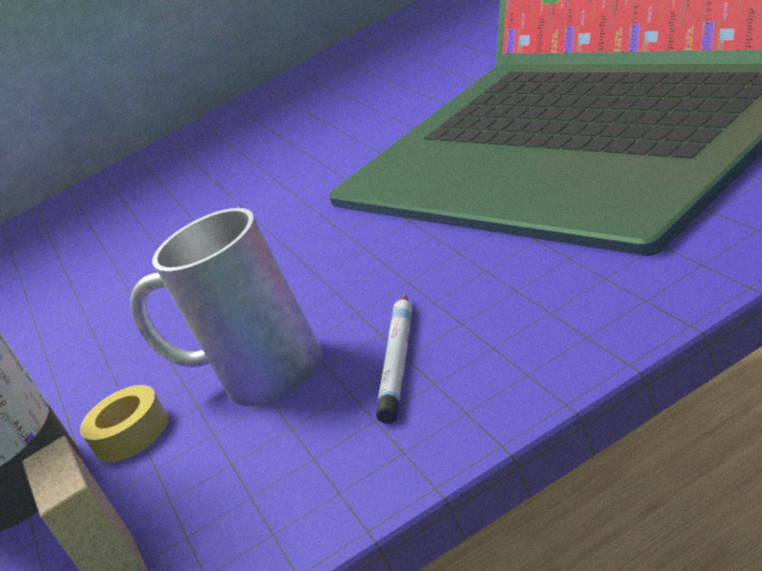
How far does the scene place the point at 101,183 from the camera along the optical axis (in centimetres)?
120.2

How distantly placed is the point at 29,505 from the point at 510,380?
0.306 metres

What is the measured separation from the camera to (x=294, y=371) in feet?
2.273

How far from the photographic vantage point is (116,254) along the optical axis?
100.8cm

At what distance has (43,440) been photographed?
0.695 metres

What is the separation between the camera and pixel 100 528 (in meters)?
0.559

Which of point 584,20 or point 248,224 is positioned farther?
point 584,20

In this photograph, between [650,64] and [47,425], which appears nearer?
[47,425]

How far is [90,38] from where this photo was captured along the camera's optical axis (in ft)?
3.914

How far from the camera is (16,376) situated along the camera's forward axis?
686 mm

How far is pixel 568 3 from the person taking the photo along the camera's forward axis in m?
0.933

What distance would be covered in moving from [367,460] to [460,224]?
0.235 metres

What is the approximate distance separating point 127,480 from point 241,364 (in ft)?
0.324

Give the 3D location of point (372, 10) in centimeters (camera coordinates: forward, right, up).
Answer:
(130.4, -0.9, 31.8)

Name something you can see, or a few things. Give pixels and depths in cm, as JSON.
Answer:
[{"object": "marker", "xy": [394, 362], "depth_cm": 65.6}, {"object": "box", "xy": [80, 511], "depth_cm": 55.2}]

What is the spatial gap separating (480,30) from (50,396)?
57.5 centimetres

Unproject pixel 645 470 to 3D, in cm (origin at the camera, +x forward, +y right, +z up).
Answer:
(154.4, 36.2, -25.4)
